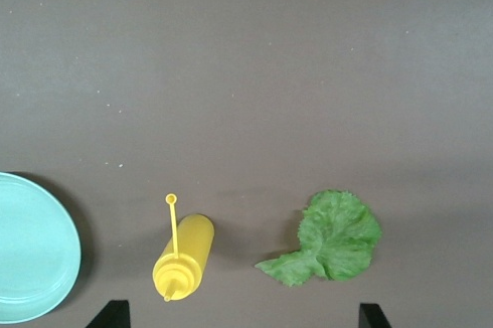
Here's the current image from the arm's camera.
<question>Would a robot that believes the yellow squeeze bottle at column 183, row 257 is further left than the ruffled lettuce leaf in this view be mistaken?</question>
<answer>No.</answer>
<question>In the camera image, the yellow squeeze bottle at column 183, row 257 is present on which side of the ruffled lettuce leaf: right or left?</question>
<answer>Left.</answer>
